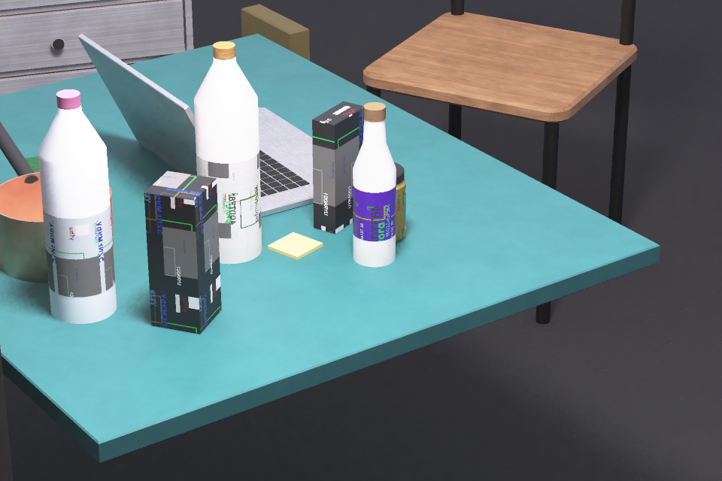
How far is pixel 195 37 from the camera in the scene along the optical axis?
17.387ft

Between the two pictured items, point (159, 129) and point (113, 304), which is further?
point (159, 129)

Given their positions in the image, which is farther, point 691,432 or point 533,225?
point 691,432

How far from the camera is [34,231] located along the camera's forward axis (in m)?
2.648

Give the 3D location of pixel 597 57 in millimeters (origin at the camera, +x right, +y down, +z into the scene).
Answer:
(472, -365, 3884)

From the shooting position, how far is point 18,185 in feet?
9.104

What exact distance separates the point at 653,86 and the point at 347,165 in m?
2.325

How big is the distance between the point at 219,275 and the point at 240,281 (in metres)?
0.103

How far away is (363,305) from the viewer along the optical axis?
2.626m

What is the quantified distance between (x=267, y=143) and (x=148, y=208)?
611 mm

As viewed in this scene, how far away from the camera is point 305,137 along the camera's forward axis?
3105 mm

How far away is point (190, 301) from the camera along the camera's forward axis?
99.88 inches

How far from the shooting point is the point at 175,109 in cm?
276.5

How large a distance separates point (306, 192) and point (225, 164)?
0.274 m

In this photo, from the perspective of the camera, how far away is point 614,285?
3.995m

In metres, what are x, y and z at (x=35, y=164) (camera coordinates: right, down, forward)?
(-0.494, -0.115, 2.959)

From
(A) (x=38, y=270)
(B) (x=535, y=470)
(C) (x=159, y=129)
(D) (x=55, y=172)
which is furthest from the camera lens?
(B) (x=535, y=470)
